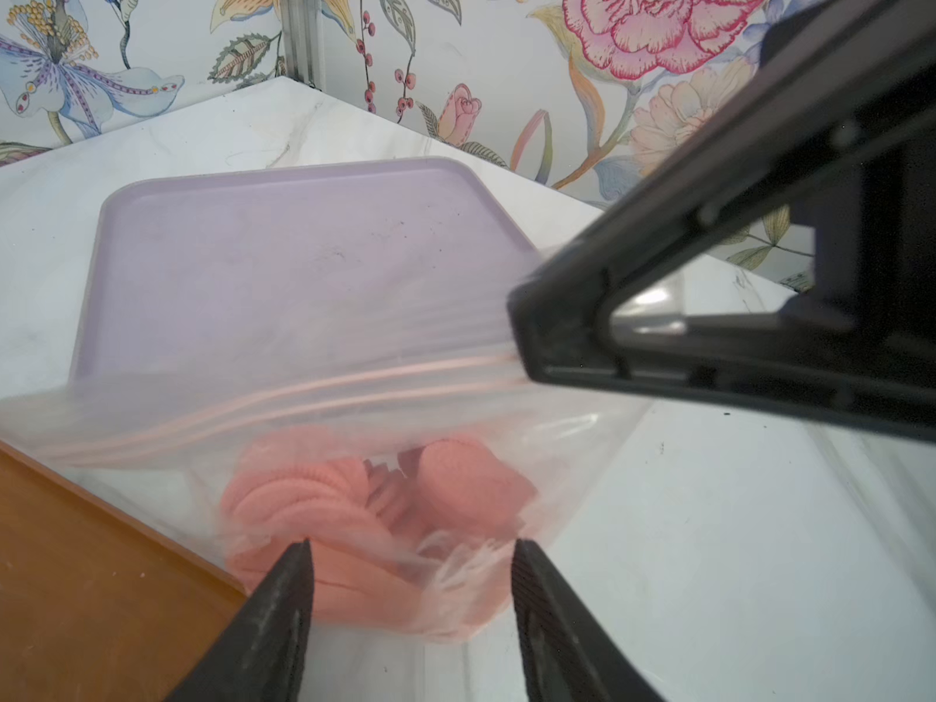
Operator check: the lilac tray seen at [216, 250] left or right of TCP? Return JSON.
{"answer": "left"}
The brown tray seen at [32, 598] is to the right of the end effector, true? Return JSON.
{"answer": false}
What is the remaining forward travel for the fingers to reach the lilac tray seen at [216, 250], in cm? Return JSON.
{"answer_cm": 22}
